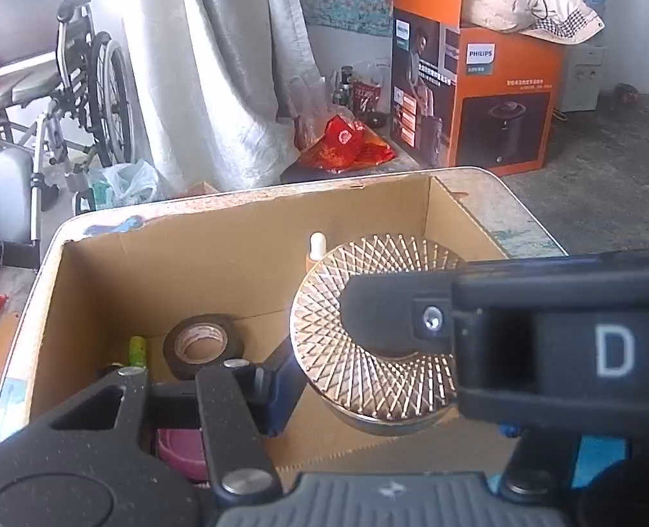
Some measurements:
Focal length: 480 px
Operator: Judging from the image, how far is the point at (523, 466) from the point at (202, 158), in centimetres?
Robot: 147.3
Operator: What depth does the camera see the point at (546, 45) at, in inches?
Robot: 52.3
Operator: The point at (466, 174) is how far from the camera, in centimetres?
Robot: 64.4
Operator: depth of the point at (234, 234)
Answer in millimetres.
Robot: 390
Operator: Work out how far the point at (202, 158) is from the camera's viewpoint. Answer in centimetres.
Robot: 143.5
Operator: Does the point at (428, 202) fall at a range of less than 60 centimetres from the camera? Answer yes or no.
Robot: yes
